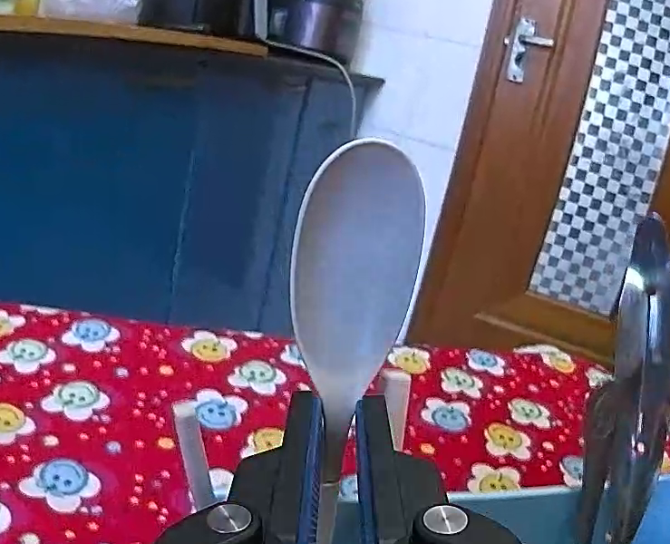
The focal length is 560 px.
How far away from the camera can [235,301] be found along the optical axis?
4.100 feet

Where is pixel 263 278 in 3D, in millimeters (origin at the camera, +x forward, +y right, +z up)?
(1343, -172, -17)

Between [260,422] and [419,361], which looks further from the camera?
[419,361]

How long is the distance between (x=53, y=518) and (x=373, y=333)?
0.656 feet

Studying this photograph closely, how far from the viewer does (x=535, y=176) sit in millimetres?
1418

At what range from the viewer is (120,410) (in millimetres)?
310

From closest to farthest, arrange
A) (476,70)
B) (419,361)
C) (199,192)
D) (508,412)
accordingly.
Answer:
(508,412)
(419,361)
(199,192)
(476,70)

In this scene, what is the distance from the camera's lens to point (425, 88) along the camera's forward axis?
148.9 centimetres

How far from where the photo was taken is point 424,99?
1497mm

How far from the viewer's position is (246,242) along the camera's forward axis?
119.6 cm

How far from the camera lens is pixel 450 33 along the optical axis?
1418 mm

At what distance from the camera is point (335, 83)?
131.2cm

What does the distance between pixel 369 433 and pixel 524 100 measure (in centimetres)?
144.7

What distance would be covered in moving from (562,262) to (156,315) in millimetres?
1074

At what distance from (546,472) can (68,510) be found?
0.943 feet

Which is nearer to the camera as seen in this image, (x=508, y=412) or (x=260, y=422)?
(x=260, y=422)

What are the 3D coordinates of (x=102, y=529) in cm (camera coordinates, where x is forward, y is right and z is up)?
(22.5, -10.8, -12.0)

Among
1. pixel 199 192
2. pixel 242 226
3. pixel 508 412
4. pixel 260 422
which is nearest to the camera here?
pixel 260 422

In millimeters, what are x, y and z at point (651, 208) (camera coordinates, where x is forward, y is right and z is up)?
(1325, 847, 169)

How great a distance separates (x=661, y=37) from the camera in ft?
3.918

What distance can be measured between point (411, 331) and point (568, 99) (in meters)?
0.807

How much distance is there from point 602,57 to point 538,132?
27.4 cm

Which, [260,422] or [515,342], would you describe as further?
[515,342]
